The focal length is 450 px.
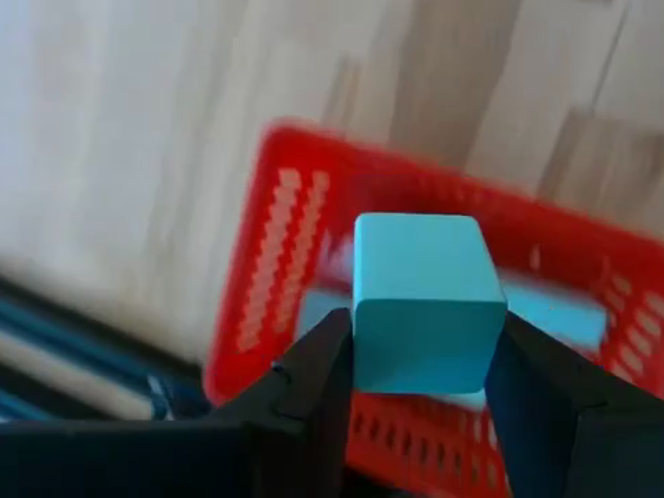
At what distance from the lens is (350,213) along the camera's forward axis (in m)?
0.21

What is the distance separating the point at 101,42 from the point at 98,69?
0.52 inches

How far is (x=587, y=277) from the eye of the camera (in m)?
0.18

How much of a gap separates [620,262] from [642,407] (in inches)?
5.16

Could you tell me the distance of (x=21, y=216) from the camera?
0.877ft

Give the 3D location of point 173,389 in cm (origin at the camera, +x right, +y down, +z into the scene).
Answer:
(-8.0, 7.2, 23.7)

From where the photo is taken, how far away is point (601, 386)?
6.3 centimetres

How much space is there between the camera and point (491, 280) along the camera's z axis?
84mm

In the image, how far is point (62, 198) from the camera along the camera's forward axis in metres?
0.26

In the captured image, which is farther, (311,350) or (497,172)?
(497,172)

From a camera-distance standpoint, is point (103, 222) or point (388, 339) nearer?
point (388, 339)

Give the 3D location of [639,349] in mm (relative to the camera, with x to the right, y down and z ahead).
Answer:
(105, 34, 142)

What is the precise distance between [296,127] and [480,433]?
14.9 cm

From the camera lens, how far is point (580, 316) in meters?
0.15

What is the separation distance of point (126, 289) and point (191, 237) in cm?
5.2

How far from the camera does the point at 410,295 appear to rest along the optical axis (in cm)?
8.2

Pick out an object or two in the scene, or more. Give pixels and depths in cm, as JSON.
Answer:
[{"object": "teal block", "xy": [429, 317], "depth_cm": 8.3}, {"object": "red bin", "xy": [649, 311], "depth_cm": 14.2}]

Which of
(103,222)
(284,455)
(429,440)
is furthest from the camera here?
(103,222)
